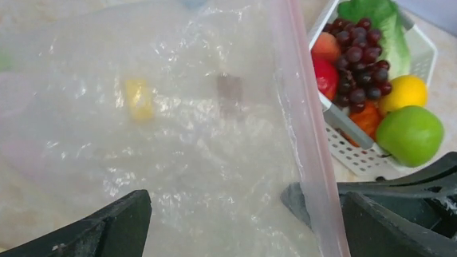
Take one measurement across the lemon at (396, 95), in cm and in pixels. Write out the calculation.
Real size: about 6.7 cm
Edge pixels: (380, 99), (426, 88)
Size in pixels = sqrt((426 - 380)^2 + (99 - 88)^2) = 47 px
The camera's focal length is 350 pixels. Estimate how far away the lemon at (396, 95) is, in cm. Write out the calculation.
Depth = focal length * real size / size in pixels = 350 * 6.7 / 47 = 49.9 cm
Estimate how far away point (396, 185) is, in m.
0.206
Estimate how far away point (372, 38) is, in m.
0.482
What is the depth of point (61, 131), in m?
0.355
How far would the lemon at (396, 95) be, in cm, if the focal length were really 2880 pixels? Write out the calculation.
Depth = focal length * real size / size in pixels = 2880 * 6.7 / 47 = 410.6 cm
